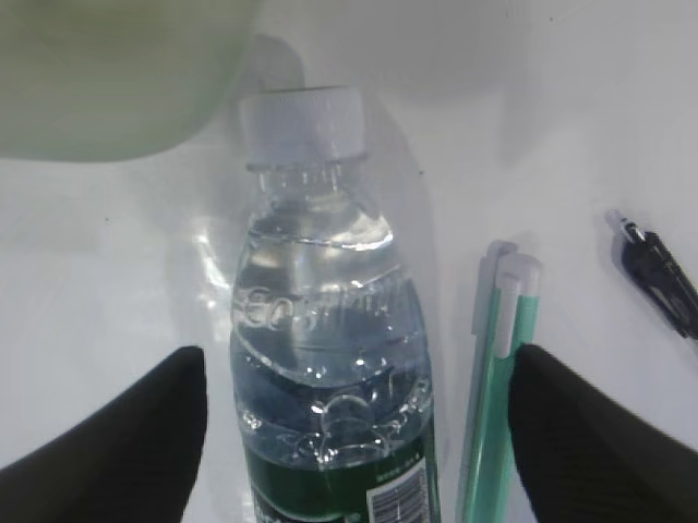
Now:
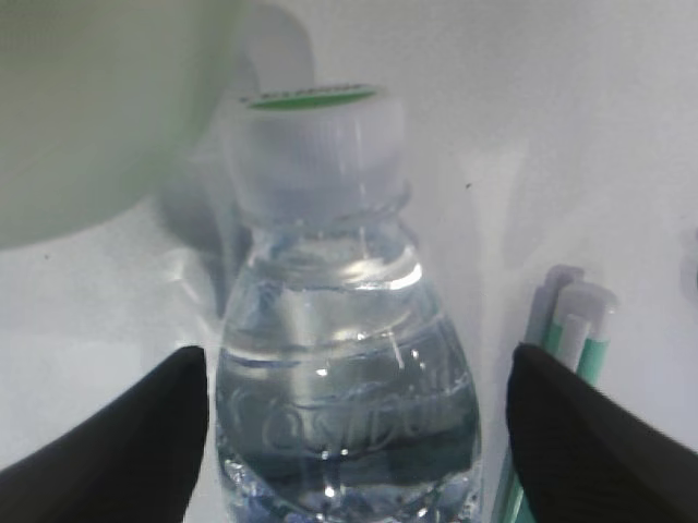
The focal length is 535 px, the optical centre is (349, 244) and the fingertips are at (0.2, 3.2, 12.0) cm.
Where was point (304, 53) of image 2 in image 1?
[296, 66]
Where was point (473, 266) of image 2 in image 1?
[429, 237]
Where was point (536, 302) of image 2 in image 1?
[481, 270]
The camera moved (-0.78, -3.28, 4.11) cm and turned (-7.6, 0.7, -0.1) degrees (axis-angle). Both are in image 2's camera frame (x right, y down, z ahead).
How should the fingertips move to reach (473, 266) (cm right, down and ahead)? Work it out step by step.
Match in image 1: (429, 237)
Lens distortion: small
With the camera's turn undone = (429, 237) rotated by (7.6, -0.7, 0.1) degrees = (423, 166)
Disparity in y = 166 - 266 = -100 px
Pixels from centre = 166 - 244 = -78 px
Depth = (focal length * move down - pixels from centre * move ahead) / disparity = (535 * (-3.28) - (-78) * 4.11) / (-100) = (-1754.8 - (-320.58)) / (-100) = -1434.22 / (-100) = 14.3 cm
Right of the camera = (x - centre x) * depth / focal length = (473 - 349) * 14.3 / 535 = 3.3 cm
Down from the camera = (y - centre y) * depth / focal length = (266 - 244) * 14.3 / 535 = 0.6 cm
Offset = (right, down, depth) - fingertips = (3.3, 0.6, 14.3) - (0.2, 3.2, 12.0) = (3.1, -2.6, 2.3) cm
If I closed now, would that point be between the fingertips? no
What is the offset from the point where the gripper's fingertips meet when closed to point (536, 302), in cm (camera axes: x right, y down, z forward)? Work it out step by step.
Match in image 1: (481, 270)
Lens distortion: small
With the camera's turn undone = (481, 270) rotated by (7.6, -0.7, 0.1) degrees = (474, 199)
Disparity in y = 199 - 302 = -103 px
Pixels from centre = 199 - 244 = -45 px
Depth = (focal length * move down - pixels from centre * move ahead) / disparity = (535 * (-3.28) - (-45) * 4.11) / (-103) = (-1754.8 - (-184.95)) / (-103) = -1569.85 / (-103) = 15.2 cm
Right of the camera = (x - centre x) * depth / focal length = (536 - 349) * 15.2 / 535 = 5.3 cm
Down from the camera = (y - centre y) * depth / focal length = (302 - 244) * 15.2 / 535 = 1.6 cm
Offset = (right, down, depth) - fingertips = (5.3, 1.6, 15.2) - (0.2, 3.2, 12.0) = (5.1, -1.6, 3.2) cm
If I closed now, would that point be between the fingertips? no
